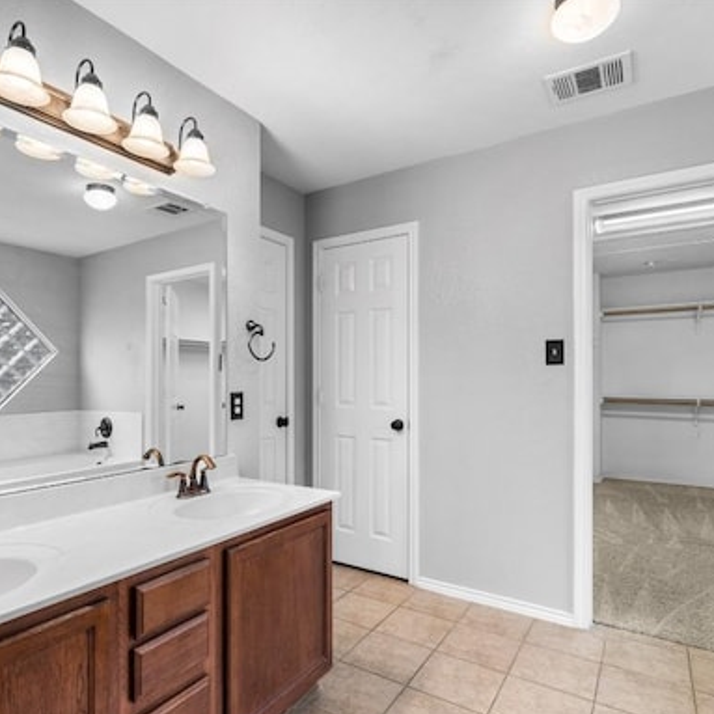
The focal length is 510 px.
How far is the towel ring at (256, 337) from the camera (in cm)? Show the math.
Edge pixels: (245, 321), (272, 358)
Real size ≈ 22.2 cm
Size in pixels = sqrt((272 - 245)^2 + (358 - 321)^2) = 46 px
Depth = focal length * real size / size in pixels = 510 * 22.2 / 46 = 246.1 cm
